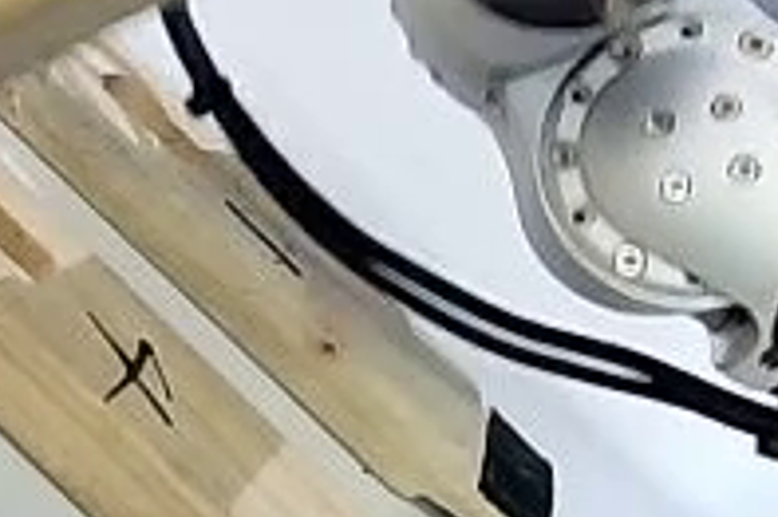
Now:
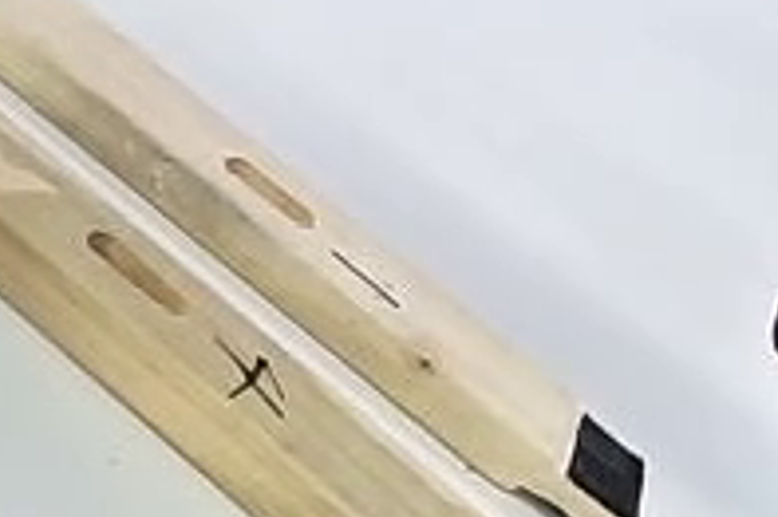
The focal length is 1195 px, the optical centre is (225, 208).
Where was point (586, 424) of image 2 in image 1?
[495, 423]
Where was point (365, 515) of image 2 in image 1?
out of view
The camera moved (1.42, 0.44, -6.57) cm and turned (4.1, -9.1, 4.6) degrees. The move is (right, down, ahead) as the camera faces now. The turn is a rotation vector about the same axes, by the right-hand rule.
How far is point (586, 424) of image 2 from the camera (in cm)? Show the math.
In image 1: (495, 423)
Lens distortion: small
Corrected for the turn = (495, 423) rotated by (-4.1, 9.1, -4.6) degrees = (731, 494)
Disparity in x = 731 - 586 = 145 px
Pixels from centre = 731 - 225 = 506 px
Depth = (focal length × move right - pixels from centre × move ahead) / disparity = (1195 × 1.42 - 506 × (-6.57)) / 145 = (1696.9 - (-3324.42)) / 145 = 5021.32 / 145 = 34.6 cm
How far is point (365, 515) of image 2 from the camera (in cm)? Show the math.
In image 1: out of view, so can't triangulate
Depth ≈ 26.1 cm
